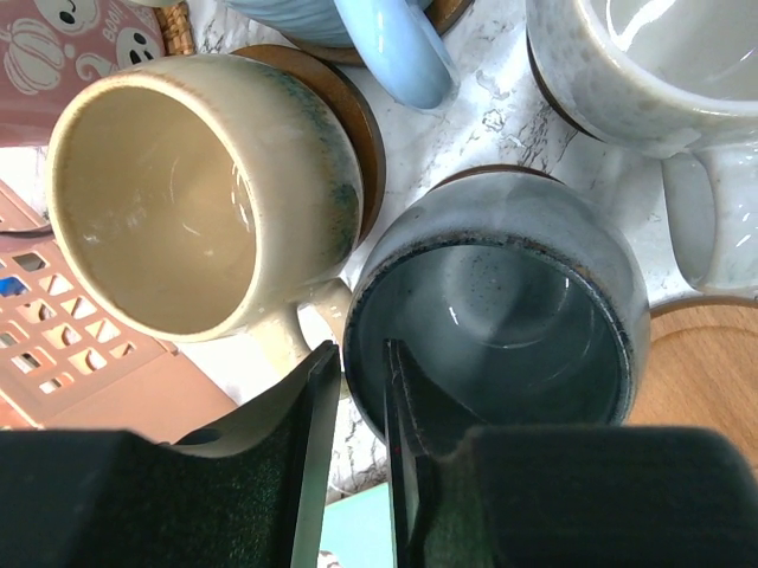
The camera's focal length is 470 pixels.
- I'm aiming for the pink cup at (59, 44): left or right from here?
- left
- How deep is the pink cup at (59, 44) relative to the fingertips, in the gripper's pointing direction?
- 100 millimeters
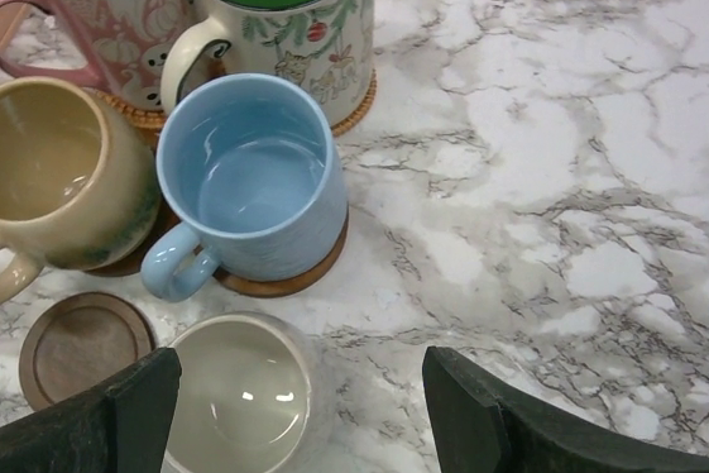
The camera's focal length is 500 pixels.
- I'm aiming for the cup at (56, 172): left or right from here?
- left
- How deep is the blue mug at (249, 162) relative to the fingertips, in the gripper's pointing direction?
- 201 millimeters
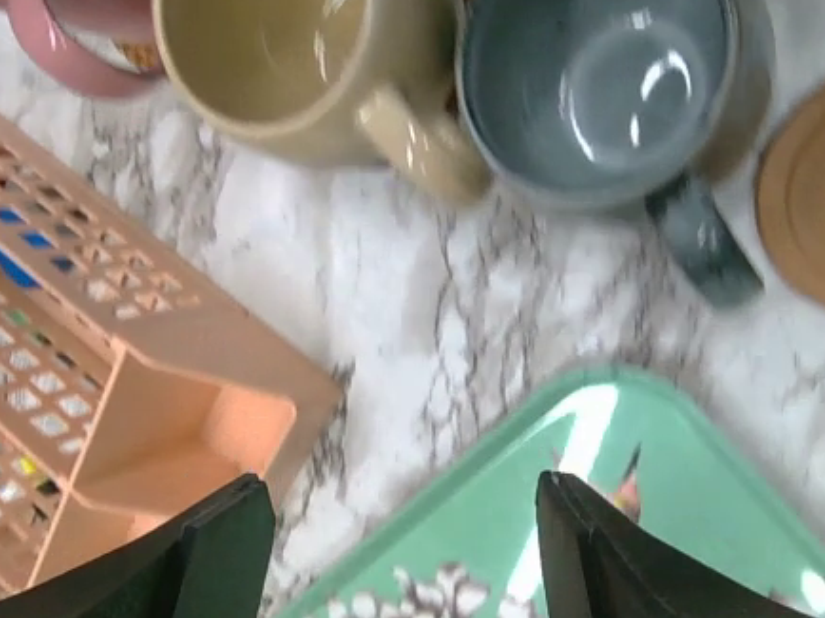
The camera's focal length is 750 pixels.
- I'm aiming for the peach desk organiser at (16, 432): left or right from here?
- left
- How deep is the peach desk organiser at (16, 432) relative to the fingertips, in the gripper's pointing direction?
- 130 millimeters
